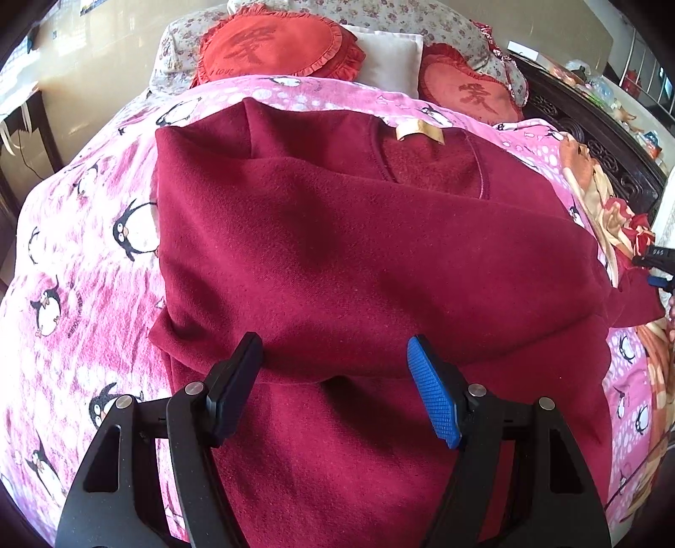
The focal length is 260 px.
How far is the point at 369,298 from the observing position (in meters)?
0.117

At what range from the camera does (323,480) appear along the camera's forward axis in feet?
0.333

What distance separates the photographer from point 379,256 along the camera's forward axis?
5.05 inches

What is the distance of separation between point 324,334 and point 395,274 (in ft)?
0.148

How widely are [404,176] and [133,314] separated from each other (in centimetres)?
21.5

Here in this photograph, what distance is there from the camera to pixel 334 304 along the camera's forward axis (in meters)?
0.116

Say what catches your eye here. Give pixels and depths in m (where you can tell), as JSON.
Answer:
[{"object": "pink penguin bedspread", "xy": [76, 270]}, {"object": "dark red fleece sweater", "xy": [346, 253], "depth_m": 0.127}]

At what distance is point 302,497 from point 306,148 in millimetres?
213

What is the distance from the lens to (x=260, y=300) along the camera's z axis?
12.1cm

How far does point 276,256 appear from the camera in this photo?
4.65 inches

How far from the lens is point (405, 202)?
0.137 m

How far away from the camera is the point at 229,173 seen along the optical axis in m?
0.128

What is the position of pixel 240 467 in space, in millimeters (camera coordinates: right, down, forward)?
(-47, 97, 99)

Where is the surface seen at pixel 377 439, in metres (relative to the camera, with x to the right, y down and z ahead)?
(0.021, 0.080, 0.108)

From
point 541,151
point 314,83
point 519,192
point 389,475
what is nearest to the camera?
point 389,475

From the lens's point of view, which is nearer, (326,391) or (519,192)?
(326,391)

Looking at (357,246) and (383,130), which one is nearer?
(357,246)

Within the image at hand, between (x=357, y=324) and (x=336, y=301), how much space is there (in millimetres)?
14
